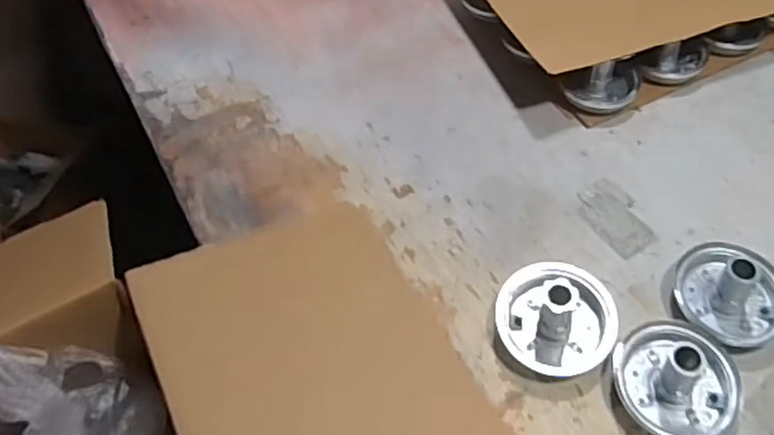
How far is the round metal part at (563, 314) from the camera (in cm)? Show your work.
Edges: (493, 321), (619, 321)
Actual size ≈ 10.2 cm
Apparent size = 619 - 493 = 126 px
Focal length ≈ 660 px
Depth = focal length × actual size / apparent size = 660 × 10.2 / 126 = 53.4 cm
